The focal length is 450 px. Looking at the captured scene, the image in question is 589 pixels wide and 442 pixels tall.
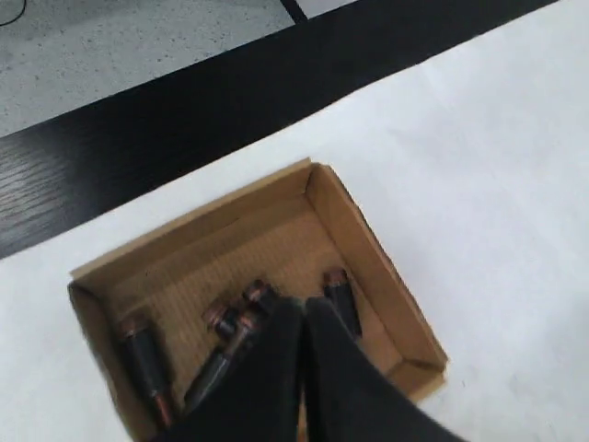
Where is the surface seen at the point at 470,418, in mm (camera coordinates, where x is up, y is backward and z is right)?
(-138, -290, 111)

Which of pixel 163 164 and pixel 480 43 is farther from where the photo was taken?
pixel 480 43

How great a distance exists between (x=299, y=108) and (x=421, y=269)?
0.465ft

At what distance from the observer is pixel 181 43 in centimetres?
117.1

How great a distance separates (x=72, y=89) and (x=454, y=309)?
105.4 cm

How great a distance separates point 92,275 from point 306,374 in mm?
178

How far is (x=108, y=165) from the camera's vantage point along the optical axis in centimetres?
28.9

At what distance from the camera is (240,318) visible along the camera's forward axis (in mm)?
257

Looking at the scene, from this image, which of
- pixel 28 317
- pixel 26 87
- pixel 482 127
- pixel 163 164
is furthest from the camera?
pixel 26 87

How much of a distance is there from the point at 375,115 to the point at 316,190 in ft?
0.277

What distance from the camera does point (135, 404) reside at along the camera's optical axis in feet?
0.793

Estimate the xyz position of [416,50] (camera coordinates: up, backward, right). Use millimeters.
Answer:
(120, -363, 96)

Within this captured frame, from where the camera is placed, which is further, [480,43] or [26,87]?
[26,87]

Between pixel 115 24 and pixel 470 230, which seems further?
pixel 115 24

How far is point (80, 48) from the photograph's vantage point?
3.664 ft

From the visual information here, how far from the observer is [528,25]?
1.294 feet

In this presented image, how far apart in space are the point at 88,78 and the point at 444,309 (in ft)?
3.461

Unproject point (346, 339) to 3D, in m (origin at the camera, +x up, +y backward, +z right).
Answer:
(-0.028, -0.092, 0.010)

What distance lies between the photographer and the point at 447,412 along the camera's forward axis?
28.9 cm

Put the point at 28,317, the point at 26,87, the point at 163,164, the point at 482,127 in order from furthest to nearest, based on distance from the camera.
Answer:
the point at 26,87 > the point at 482,127 > the point at 163,164 > the point at 28,317

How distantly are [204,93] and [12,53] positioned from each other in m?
1.012

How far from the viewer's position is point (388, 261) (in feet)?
0.876

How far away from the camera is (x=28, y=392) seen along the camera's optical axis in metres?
0.248
